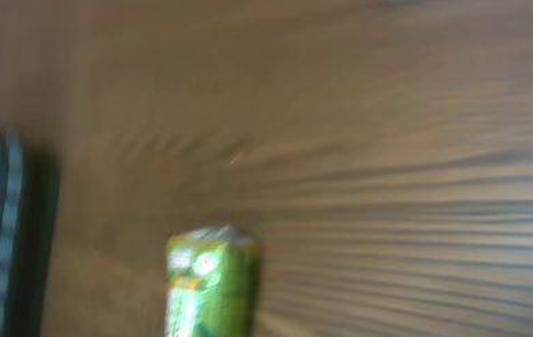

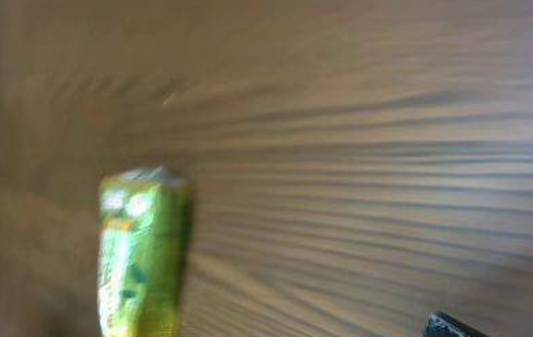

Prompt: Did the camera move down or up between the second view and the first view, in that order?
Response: Up.

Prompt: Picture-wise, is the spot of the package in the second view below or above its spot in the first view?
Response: Above.

